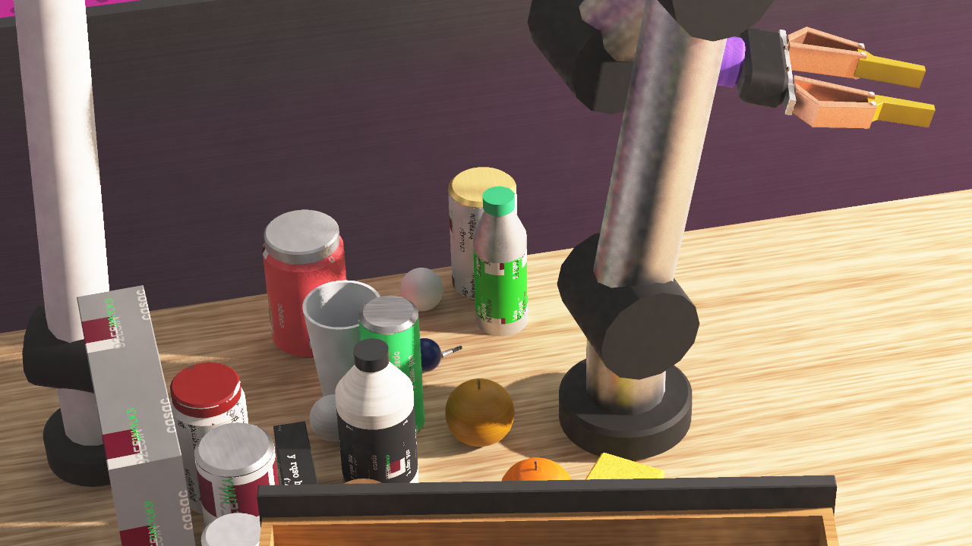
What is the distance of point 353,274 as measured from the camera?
239.8 cm

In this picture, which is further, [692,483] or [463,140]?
[463,140]

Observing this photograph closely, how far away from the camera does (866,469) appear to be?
1866 millimetres

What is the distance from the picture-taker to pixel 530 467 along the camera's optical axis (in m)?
1.790

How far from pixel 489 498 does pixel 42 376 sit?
0.503 m

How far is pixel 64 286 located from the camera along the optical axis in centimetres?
177.0

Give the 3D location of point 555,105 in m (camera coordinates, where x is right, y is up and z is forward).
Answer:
(0.077, 0.185, 2.317)

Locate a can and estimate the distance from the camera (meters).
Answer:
(234, 469), 1.707 meters

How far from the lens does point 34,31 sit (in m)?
1.662

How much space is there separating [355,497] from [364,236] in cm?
89.4

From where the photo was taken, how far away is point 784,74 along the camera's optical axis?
1784 mm

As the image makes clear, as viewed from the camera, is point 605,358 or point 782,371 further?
point 782,371

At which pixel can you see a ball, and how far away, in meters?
[422, 288], 2.032 meters

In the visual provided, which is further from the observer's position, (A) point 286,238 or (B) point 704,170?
(B) point 704,170

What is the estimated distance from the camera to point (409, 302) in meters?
1.856

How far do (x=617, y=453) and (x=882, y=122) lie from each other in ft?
2.406

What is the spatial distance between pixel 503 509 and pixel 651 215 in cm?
35.2

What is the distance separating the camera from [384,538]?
151.3 cm

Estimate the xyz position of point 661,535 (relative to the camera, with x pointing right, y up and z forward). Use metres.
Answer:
(0.127, -0.190, 1.512)
